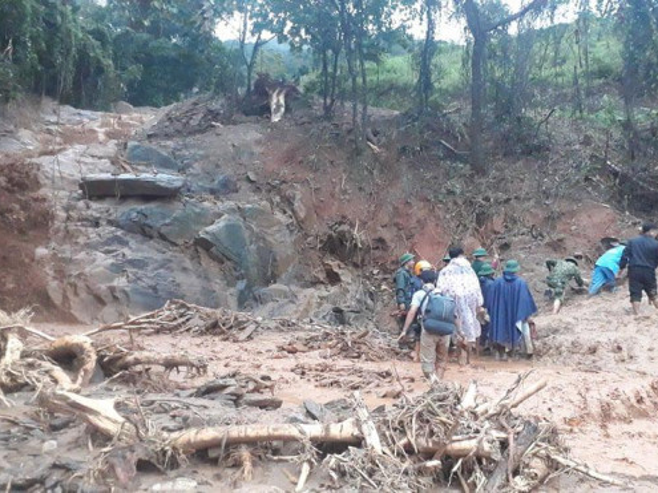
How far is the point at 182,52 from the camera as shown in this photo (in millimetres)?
23362

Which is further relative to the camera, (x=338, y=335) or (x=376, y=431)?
(x=338, y=335)

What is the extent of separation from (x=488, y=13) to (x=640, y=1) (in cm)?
349

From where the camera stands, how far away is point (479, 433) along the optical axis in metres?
4.29

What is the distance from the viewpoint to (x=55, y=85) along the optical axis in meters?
19.5

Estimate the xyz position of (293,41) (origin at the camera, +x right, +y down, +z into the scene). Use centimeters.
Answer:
(-96, -551, 1827)

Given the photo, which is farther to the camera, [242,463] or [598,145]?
[598,145]

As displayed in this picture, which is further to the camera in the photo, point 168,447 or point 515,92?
point 515,92

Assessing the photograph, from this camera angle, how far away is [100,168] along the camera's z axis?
1402cm

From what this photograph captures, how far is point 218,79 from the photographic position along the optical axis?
20.7 meters

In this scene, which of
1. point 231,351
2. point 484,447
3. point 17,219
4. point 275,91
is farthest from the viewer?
point 275,91

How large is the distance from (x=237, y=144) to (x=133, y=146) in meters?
2.57

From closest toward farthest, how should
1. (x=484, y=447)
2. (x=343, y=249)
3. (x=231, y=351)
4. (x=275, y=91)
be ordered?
1. (x=484, y=447)
2. (x=231, y=351)
3. (x=343, y=249)
4. (x=275, y=91)

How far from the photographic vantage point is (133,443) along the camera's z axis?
4346 mm

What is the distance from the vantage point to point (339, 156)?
55.6ft

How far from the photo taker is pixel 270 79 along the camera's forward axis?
19.4 m

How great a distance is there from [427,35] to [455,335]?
11.3m

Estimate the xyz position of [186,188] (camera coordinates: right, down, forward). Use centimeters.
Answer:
(-297, -123, 1434)

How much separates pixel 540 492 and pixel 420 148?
13.6 metres

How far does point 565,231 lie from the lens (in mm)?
14194

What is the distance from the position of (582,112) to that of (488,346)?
10959 mm

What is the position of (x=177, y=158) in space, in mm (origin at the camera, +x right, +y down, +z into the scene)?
(-3473, -2016, 15741)

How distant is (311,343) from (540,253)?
606 centimetres
